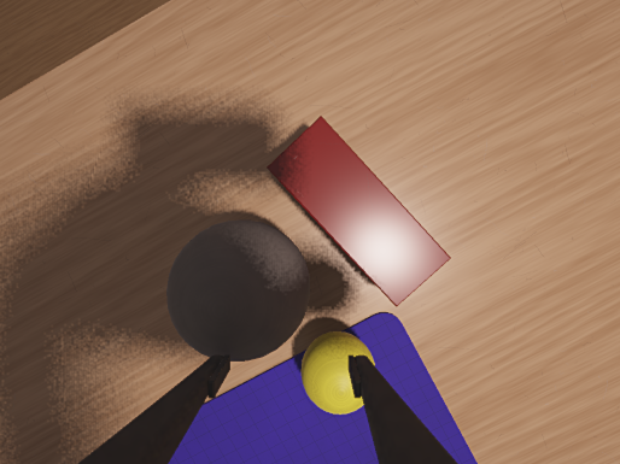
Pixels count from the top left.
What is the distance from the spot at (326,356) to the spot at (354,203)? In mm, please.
76
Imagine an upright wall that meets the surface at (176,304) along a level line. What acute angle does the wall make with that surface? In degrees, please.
51
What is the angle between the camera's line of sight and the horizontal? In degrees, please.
86
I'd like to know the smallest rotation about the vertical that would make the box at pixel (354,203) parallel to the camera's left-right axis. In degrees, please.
47
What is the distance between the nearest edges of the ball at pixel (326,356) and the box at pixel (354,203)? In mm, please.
27
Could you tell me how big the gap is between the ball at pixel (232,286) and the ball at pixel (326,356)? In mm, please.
15
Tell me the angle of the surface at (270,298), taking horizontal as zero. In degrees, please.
36
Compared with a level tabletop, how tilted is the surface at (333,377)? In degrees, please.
22
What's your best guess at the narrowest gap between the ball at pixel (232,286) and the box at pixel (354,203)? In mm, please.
15
